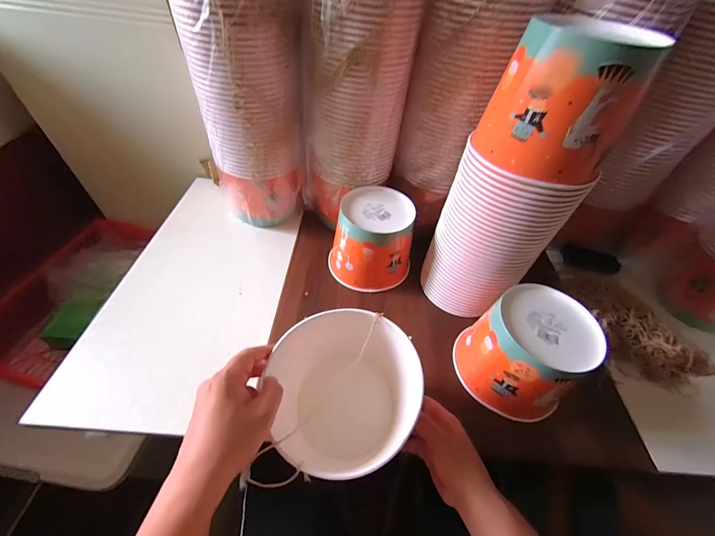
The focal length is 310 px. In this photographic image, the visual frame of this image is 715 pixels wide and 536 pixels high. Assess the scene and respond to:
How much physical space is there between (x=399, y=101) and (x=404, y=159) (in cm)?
10.5

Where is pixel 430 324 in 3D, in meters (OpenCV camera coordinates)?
(0.127, 0.099, 0.531)

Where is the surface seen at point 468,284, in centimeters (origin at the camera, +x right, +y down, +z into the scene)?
(18.3, 2.7, 50.3)

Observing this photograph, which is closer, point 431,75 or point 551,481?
point 431,75

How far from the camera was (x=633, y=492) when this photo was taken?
0.667 m

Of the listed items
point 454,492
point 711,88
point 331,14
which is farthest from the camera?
point 711,88

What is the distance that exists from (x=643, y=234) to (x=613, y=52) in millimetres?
495

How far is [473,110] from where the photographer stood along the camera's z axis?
469 millimetres

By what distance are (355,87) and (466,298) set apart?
37.7 cm

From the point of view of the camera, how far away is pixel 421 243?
64.9 centimetres

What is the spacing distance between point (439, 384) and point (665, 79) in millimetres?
615

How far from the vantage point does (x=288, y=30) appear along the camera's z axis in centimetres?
42.4

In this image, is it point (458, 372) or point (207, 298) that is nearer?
point (458, 372)

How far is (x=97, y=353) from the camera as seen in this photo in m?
0.461

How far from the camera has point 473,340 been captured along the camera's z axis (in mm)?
451

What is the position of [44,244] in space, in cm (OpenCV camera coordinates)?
(-96.5, -7.1, 93.9)

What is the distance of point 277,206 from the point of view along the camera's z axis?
2.029 ft

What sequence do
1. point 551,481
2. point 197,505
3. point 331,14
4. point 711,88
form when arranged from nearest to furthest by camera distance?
point 197,505 < point 331,14 < point 711,88 < point 551,481

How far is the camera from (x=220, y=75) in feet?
1.442

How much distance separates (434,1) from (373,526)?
815 mm

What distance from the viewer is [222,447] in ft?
0.798

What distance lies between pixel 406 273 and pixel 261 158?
336mm
